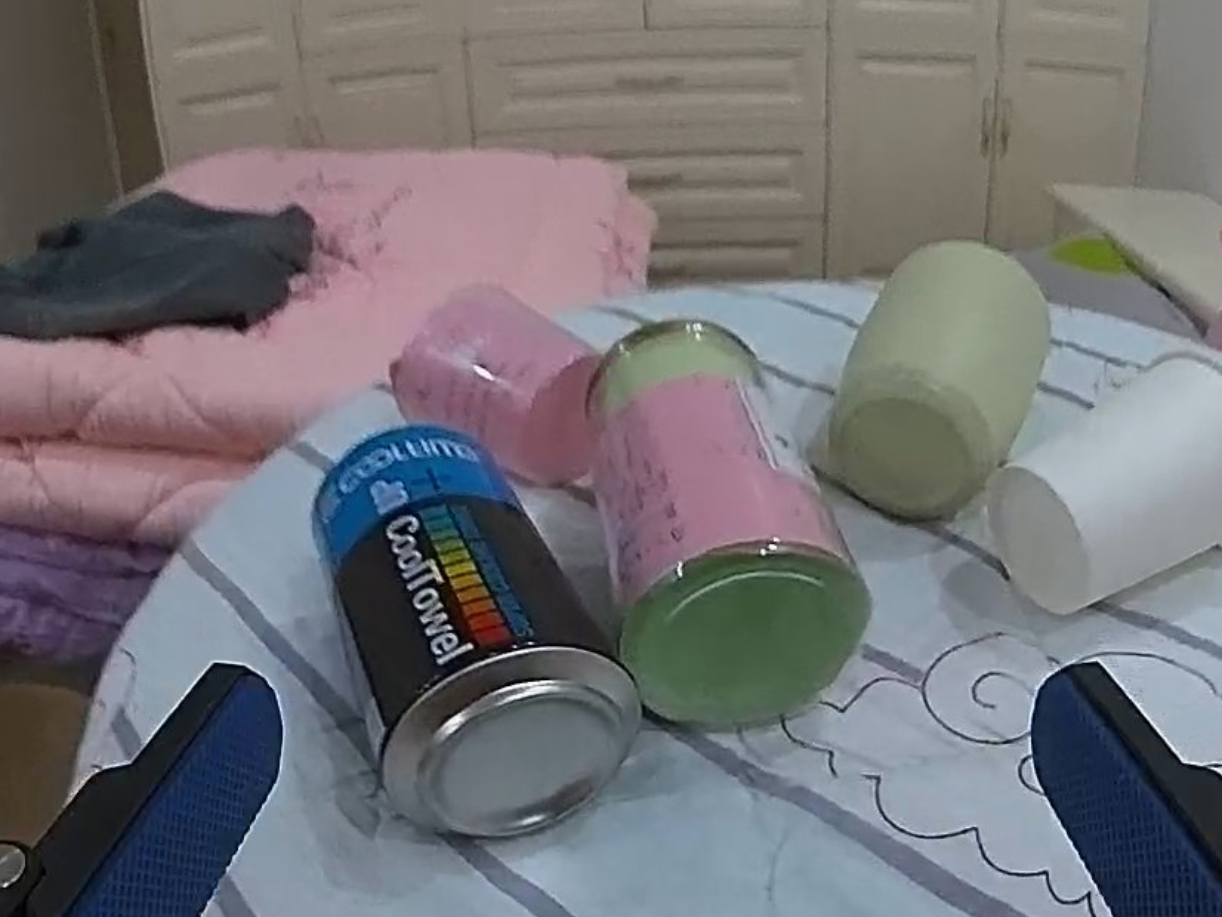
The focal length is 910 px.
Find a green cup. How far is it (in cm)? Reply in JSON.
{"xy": [953, 339], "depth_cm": 31.9}
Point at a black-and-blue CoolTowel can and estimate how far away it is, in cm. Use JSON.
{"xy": [502, 706], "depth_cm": 18.5}
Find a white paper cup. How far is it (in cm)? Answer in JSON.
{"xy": [1168, 472], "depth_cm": 25.5}
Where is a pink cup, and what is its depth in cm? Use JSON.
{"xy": [485, 366], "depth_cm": 33.5}
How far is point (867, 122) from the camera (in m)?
1.935
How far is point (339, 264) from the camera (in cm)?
110.9
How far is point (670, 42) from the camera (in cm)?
186.4
